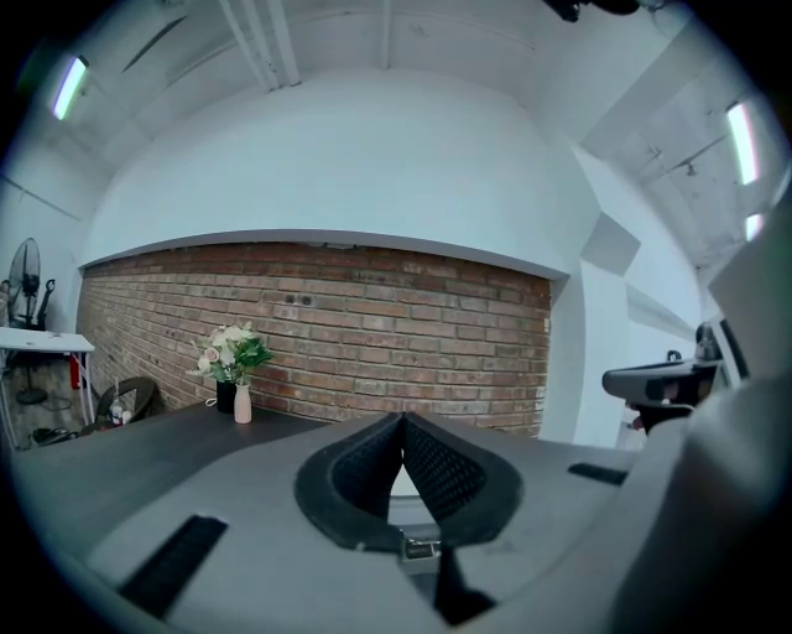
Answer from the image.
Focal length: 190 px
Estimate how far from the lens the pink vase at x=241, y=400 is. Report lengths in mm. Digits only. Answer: 472
